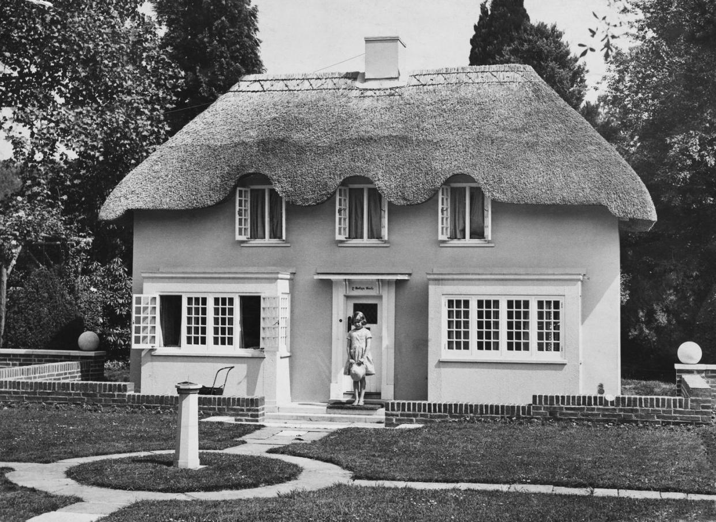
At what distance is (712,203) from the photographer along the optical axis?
94.0ft

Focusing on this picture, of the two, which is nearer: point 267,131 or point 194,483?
point 194,483

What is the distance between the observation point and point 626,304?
30.5m

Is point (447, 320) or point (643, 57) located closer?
point (447, 320)

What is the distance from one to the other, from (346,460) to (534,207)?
910 centimetres

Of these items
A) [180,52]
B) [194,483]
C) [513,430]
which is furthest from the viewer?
[180,52]

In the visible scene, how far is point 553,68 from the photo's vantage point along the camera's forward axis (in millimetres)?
37344

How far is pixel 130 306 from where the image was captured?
30.6 meters

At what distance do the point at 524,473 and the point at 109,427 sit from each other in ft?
25.5

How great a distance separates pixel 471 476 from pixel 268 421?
7.63 meters

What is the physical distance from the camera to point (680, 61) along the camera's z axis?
2988 cm

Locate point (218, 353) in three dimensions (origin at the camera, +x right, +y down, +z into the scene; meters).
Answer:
(-3.05, 2.03, 20.20)

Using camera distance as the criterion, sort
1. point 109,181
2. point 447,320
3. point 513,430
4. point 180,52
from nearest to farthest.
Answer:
point 513,430 → point 447,320 → point 109,181 → point 180,52

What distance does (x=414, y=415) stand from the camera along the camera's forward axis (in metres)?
17.1

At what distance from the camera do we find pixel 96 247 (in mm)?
31719

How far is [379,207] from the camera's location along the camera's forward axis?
20953 millimetres

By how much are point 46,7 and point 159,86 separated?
423 cm

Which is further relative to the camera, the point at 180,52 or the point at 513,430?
the point at 180,52

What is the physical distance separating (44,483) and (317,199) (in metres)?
10.2

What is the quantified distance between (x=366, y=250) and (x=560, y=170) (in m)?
4.60

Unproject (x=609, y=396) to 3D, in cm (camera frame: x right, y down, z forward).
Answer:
(460, 248, 1691)

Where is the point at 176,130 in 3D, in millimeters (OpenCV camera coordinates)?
(-6638, -4791, 33781)

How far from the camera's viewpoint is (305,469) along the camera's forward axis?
12.4m
